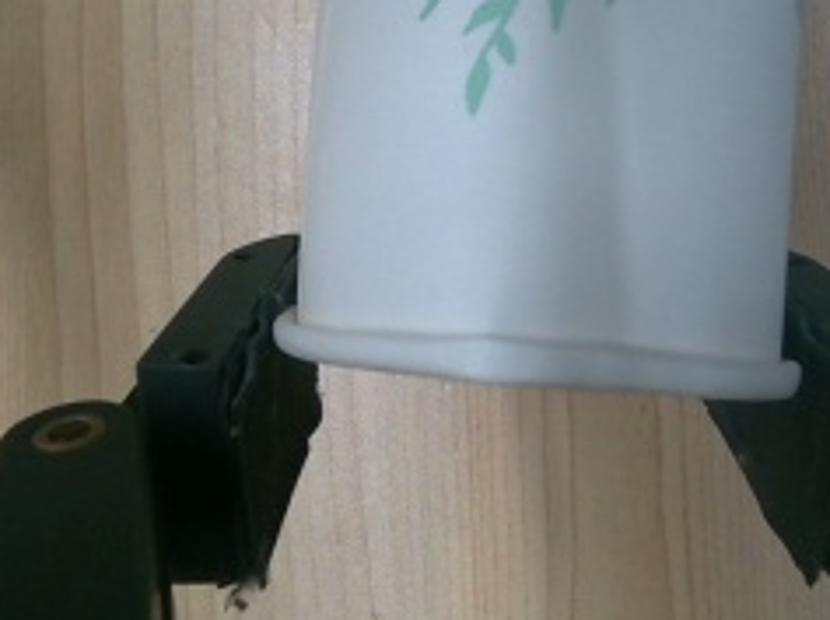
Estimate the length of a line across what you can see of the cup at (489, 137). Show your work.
Real size ≈ 4.9 cm
Opposite edges: (309, 135), (792, 142)
Size in the image = √((792 - 309)² + (142 - 135)²) = 483 px
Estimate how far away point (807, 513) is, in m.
0.083
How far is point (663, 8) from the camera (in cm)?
7.0
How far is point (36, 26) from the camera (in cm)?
18.5
